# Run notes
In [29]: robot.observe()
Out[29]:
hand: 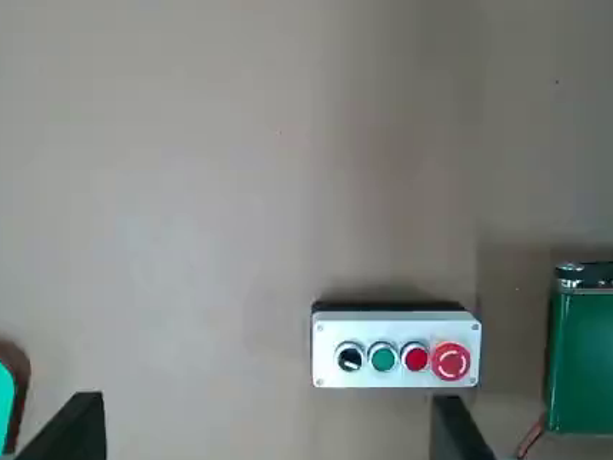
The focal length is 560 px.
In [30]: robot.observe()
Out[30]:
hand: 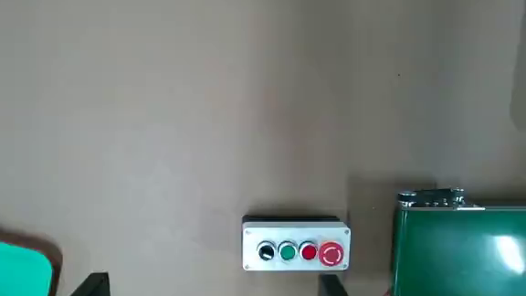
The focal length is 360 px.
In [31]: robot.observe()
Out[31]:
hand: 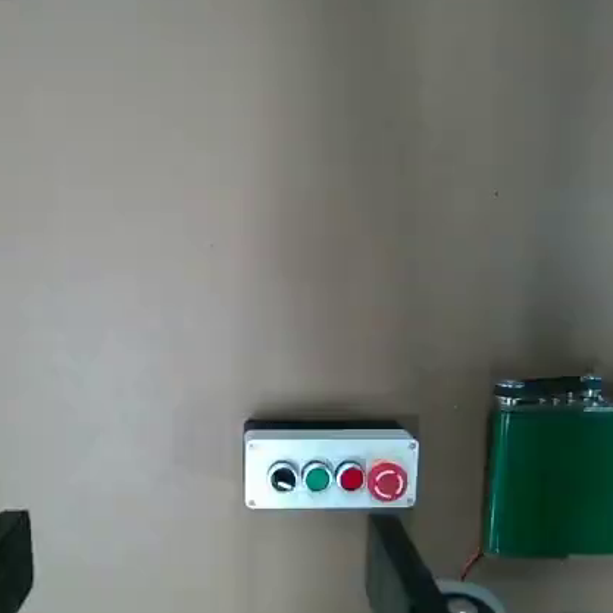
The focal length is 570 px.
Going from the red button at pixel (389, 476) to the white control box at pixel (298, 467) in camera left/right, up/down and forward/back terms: 9 cm to the left, 1 cm up and 1 cm forward.
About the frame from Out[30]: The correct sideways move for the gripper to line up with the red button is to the right.
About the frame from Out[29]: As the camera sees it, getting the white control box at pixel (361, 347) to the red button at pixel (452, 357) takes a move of 9 cm to the right, 1 cm down and 1 cm back.
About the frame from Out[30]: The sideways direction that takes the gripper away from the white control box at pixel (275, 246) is left.
